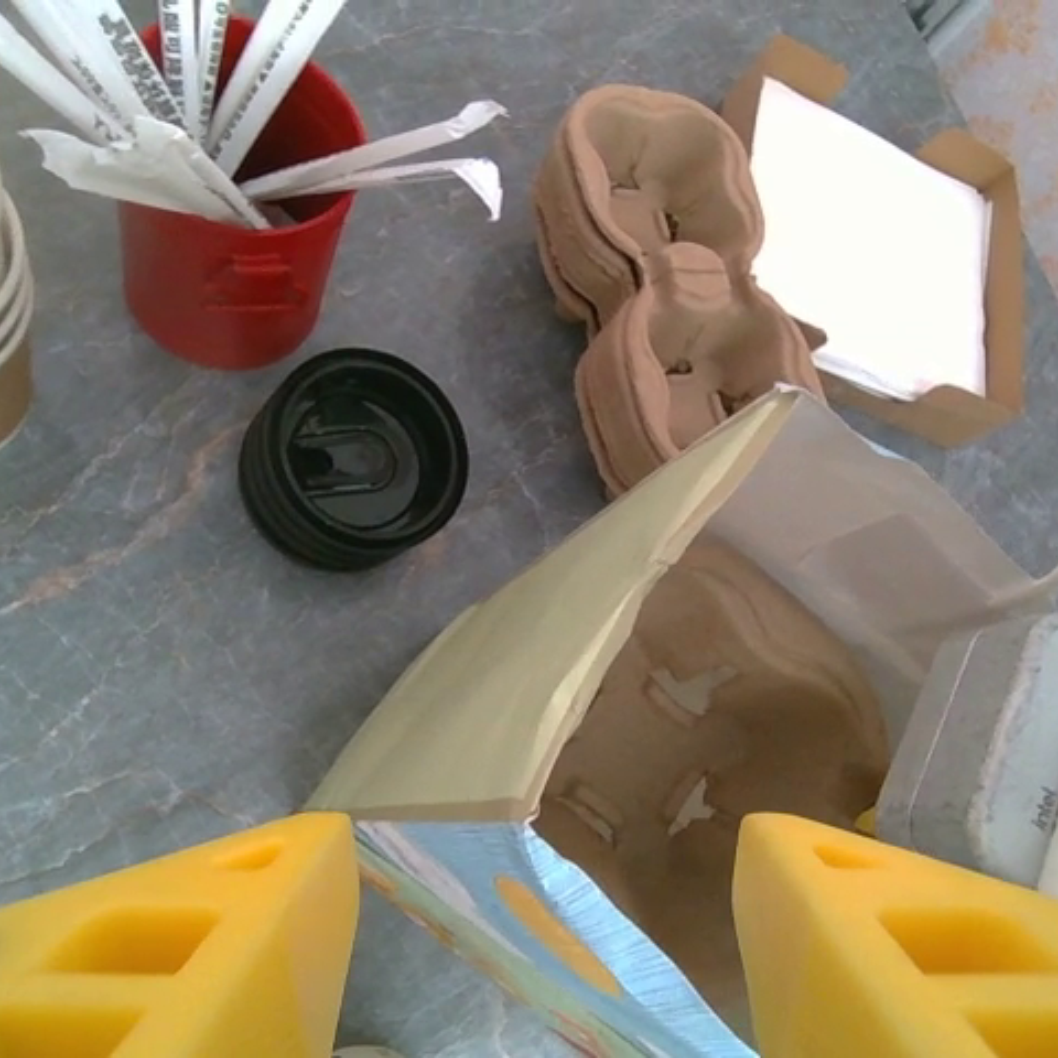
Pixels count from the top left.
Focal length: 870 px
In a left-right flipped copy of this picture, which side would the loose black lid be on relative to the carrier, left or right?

right

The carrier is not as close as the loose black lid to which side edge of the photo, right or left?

left

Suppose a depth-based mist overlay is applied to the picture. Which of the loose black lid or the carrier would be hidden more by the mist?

the loose black lid

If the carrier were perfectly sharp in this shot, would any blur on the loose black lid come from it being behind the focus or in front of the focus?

behind the focus

